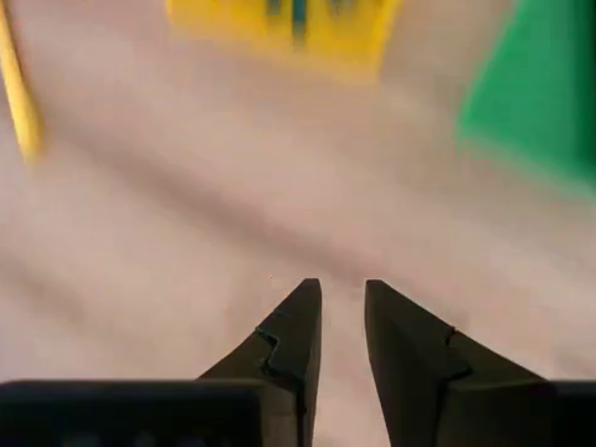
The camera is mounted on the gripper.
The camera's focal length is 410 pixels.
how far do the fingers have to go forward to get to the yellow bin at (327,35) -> 16.8 cm
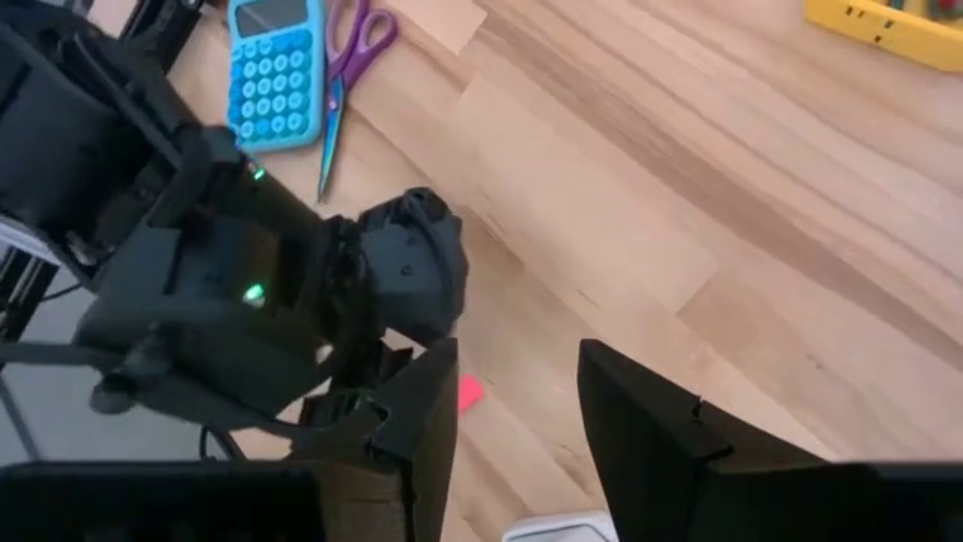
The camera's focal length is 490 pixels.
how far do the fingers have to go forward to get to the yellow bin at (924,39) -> 19.2 cm
